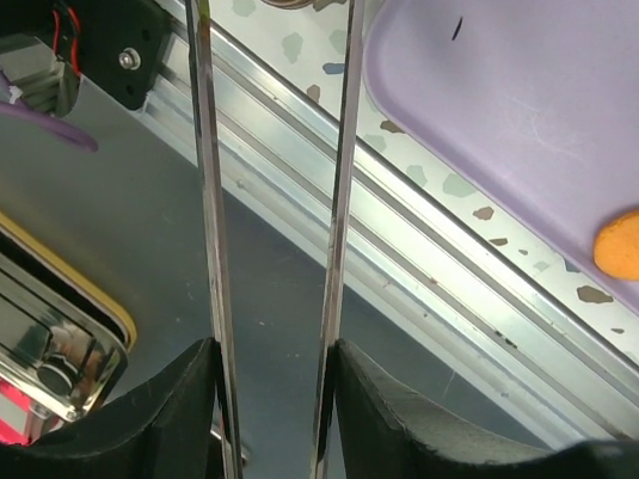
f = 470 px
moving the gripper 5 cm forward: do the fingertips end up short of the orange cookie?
yes
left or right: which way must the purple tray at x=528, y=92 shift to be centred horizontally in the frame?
left
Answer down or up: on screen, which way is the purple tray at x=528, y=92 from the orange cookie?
up
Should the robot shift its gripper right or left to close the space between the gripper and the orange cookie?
right
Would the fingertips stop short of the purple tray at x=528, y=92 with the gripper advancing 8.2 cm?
yes
